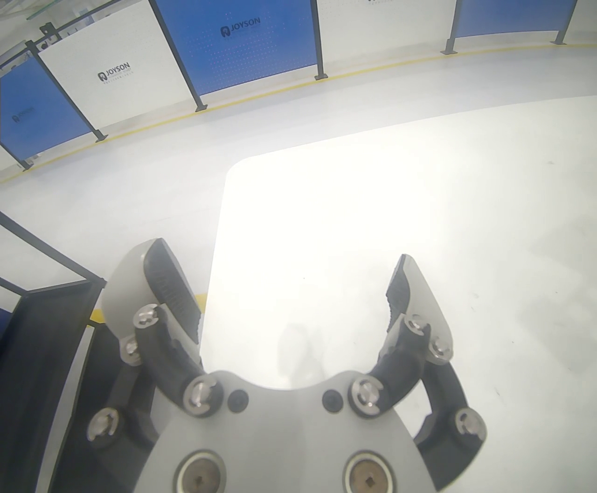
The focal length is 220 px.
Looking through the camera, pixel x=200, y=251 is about 1.38 m away.
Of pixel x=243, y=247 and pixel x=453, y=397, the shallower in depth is pixel x=453, y=397.
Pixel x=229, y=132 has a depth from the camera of 2.17 m.
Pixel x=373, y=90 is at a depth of 2.07 m.
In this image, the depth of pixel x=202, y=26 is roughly 2.03 m.
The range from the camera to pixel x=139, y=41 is 2.07 m.
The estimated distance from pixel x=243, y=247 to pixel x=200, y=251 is 1.15 m.
